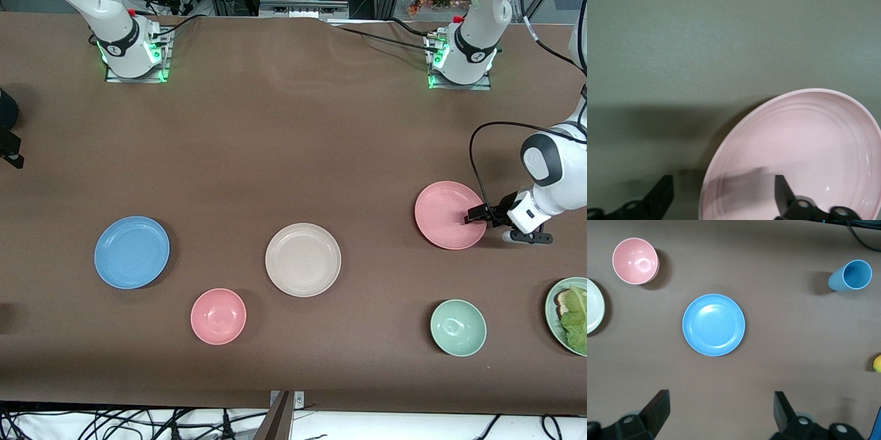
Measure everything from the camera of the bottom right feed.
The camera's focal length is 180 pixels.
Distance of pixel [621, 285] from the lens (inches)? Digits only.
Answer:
22.9
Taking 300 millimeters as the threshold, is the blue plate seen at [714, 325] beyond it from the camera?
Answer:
yes
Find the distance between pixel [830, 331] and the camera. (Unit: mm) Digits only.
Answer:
584
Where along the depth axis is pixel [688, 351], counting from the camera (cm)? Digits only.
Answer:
59.4
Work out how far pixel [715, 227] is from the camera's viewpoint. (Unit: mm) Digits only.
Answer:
566
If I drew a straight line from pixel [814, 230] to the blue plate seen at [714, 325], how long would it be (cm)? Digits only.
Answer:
44.3
